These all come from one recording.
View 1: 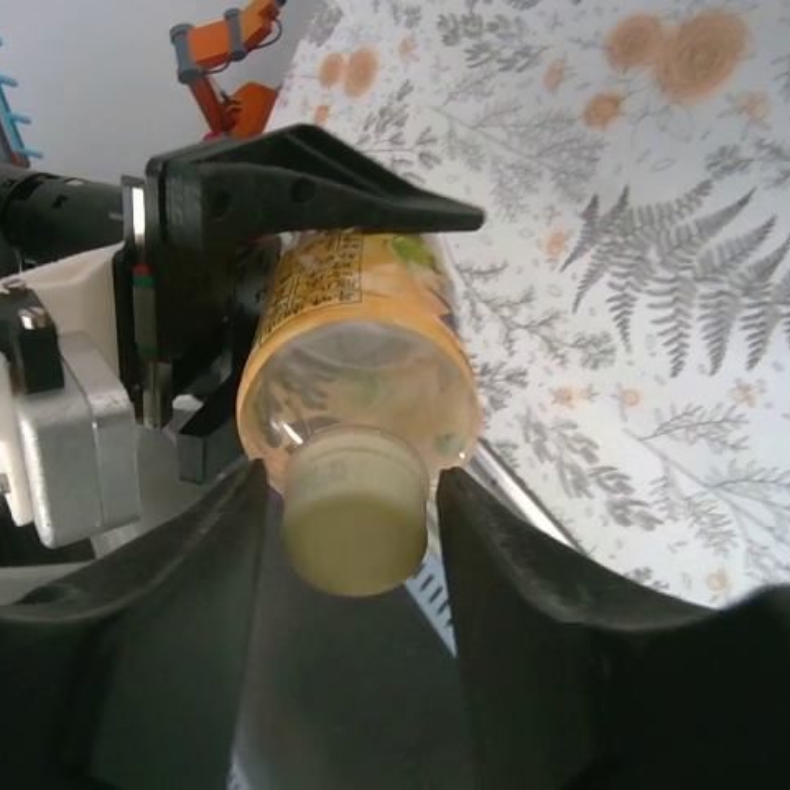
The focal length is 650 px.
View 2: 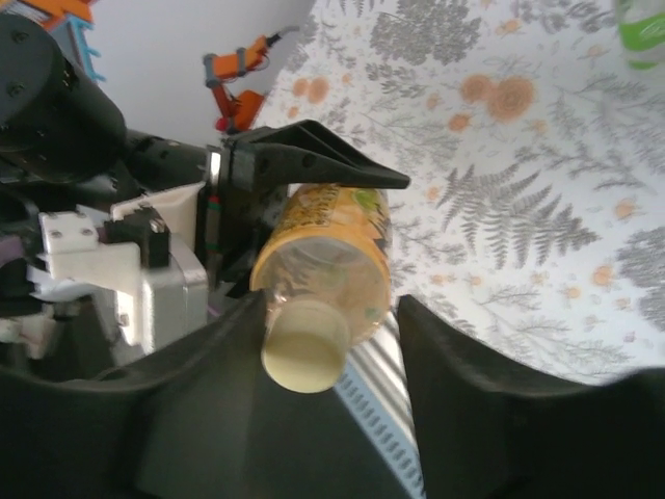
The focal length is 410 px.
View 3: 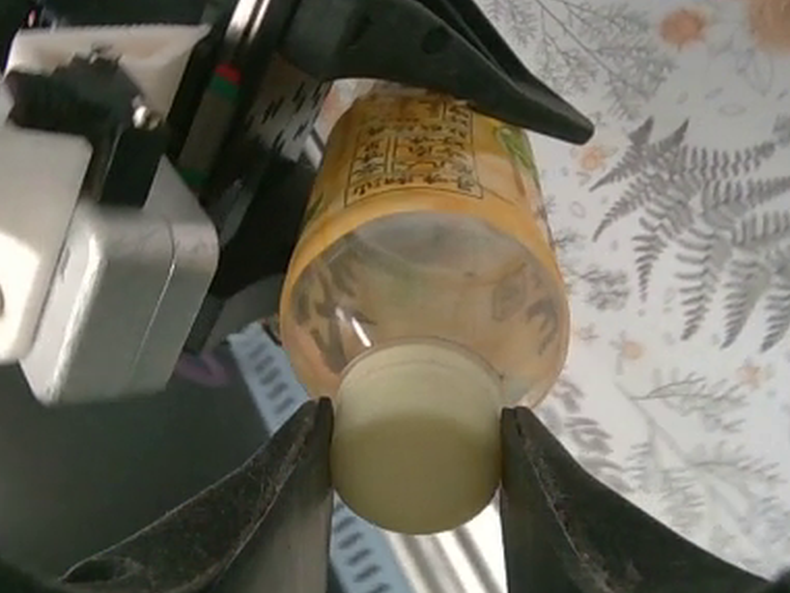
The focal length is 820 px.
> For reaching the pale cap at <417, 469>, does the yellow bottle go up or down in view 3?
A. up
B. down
B.
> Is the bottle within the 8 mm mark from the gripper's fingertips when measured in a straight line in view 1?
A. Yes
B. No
B.
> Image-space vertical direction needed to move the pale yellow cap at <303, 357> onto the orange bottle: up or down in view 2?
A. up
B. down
A.
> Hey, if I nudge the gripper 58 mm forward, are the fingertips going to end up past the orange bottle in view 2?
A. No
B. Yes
B.
